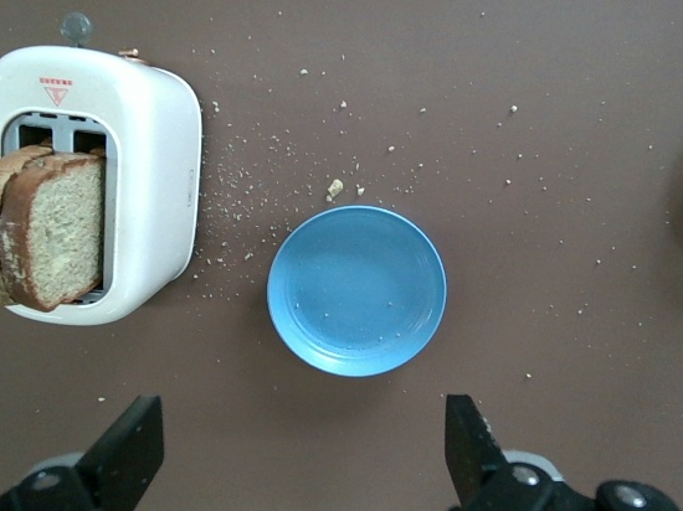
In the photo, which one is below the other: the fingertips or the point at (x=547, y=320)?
the fingertips
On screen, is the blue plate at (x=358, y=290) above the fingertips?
yes
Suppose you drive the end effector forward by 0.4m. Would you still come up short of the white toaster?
no
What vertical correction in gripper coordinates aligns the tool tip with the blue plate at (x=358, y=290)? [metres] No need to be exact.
down by 0.05
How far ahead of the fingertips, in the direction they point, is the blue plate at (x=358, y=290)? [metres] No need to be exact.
0.39
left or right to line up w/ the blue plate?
right
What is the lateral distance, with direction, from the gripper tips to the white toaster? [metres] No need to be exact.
left by 0.14
